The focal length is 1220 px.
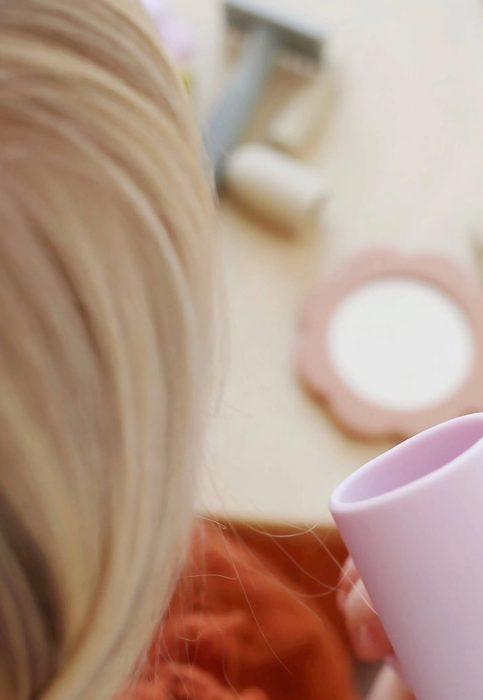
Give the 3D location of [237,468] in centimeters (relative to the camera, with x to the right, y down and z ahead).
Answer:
(0, 5, 53)

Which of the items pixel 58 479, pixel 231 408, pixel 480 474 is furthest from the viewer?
pixel 231 408

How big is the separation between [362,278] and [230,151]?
0.31ft

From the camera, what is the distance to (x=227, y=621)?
547mm

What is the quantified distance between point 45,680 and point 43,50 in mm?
154

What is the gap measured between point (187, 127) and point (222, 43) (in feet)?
1.01

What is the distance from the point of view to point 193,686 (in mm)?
500

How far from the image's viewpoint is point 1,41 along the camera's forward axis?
0.30m

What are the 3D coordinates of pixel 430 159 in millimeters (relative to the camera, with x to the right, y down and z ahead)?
(92, -92, 605)

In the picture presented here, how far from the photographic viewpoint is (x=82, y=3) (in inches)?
12.6

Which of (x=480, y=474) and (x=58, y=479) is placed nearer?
(x=58, y=479)

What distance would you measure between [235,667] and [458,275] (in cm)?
22

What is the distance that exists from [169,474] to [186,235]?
0.06 m

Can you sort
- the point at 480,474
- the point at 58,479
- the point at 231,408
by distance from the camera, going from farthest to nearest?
the point at 231,408 → the point at 480,474 → the point at 58,479

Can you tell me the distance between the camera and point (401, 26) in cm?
64

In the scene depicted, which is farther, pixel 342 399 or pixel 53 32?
pixel 342 399

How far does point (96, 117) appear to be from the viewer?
1.01 ft

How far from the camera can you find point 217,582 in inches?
23.8

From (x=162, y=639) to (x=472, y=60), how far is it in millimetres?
332

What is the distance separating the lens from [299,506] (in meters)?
0.52

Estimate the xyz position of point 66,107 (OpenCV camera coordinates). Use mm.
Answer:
(-41, -57, 301)

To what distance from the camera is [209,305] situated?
1.14ft

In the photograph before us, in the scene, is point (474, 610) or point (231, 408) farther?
point (231, 408)
